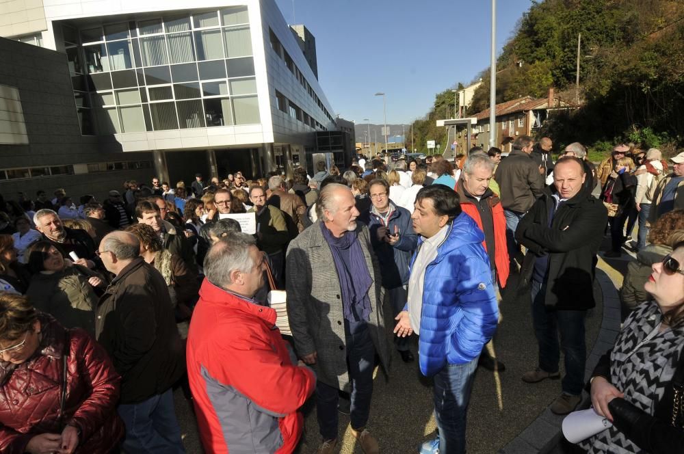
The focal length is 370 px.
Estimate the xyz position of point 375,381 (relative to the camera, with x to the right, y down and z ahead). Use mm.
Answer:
(351, 1599, 3803)

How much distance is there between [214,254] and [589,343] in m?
4.17

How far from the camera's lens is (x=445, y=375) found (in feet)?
7.72

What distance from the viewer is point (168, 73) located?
18688 millimetres

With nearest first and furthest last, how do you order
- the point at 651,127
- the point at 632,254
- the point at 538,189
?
the point at 538,189
the point at 632,254
the point at 651,127

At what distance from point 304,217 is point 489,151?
594 centimetres

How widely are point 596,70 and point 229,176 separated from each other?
3250 cm

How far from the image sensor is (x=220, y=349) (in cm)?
163

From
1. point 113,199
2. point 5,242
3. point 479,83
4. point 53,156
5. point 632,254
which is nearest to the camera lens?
point 5,242

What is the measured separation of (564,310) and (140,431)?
10.8 feet

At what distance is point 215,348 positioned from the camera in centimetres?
164

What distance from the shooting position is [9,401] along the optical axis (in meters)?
1.81

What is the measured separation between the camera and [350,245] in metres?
2.79

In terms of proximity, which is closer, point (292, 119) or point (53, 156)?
point (53, 156)

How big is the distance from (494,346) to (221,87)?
61.3 feet

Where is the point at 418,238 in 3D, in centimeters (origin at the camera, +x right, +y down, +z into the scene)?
(68, 11, 324)

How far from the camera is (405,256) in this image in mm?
4008

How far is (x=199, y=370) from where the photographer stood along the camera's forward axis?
1.72m

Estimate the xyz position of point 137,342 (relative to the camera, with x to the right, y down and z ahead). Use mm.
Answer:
(-1332, 757, 2395)

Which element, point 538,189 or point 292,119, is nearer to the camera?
point 538,189

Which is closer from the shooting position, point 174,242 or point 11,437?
point 11,437

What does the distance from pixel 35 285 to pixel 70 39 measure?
22.0m

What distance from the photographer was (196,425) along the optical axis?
3.45 meters
